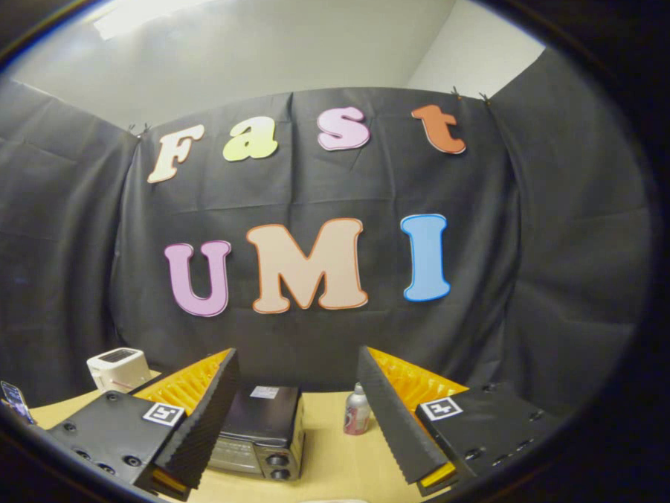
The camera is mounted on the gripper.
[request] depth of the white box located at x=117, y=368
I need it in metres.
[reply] 0.405 metres
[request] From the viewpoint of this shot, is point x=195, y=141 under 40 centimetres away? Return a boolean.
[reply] false
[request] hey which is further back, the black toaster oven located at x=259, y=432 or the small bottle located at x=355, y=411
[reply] the small bottle
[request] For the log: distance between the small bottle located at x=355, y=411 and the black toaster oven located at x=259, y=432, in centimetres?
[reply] 23.3 centimetres
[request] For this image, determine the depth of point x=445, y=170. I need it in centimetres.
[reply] 75.2 centimetres
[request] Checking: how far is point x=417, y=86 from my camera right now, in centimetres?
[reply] 89.1 centimetres
